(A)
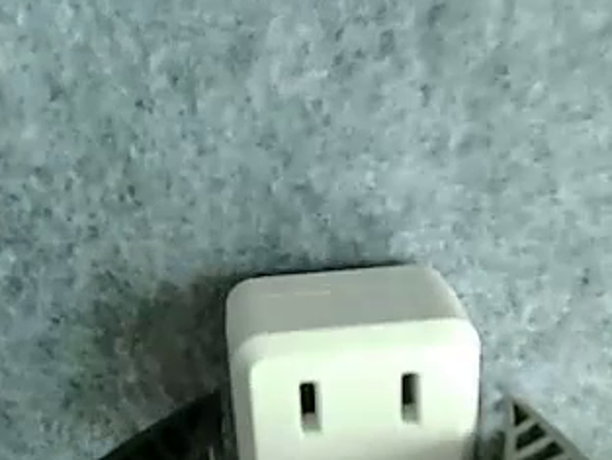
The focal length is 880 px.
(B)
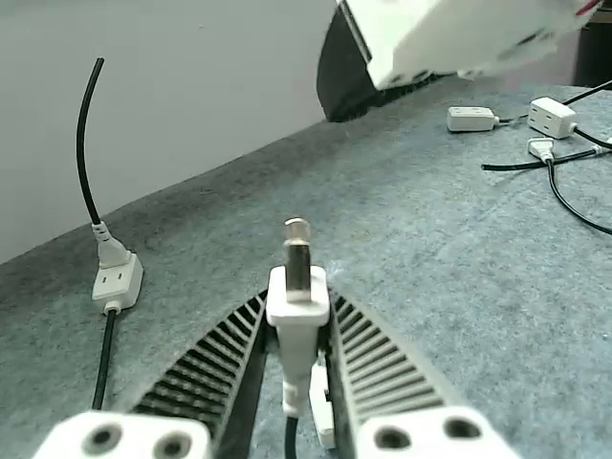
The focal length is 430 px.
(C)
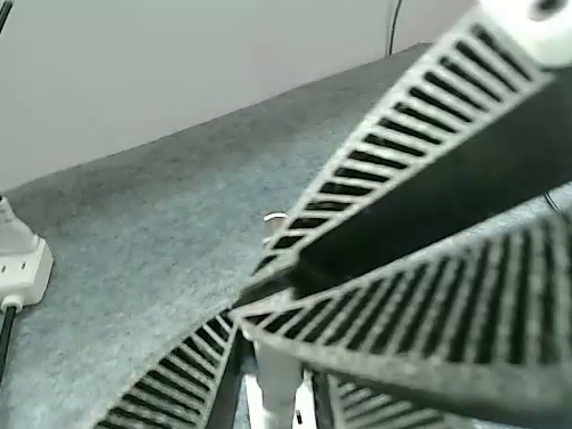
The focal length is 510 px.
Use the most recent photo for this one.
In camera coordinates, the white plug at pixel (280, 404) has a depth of 0.120 metres.
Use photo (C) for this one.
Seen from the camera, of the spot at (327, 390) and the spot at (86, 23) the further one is the spot at (86, 23).
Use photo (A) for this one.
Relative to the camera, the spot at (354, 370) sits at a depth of 0.103 metres.
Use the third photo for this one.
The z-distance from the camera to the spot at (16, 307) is 0.315 metres.
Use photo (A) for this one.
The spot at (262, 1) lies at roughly 0.111 metres from the camera.
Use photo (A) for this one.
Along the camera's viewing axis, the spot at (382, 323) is 0.104 metres out.
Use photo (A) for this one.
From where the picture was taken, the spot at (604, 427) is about 0.133 metres away.
